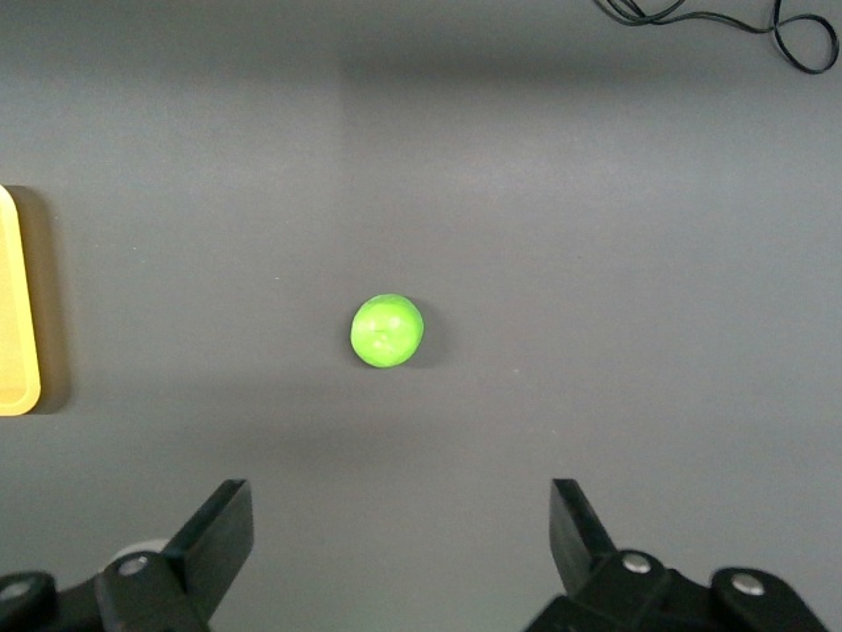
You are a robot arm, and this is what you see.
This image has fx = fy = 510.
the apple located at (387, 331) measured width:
7.9 cm
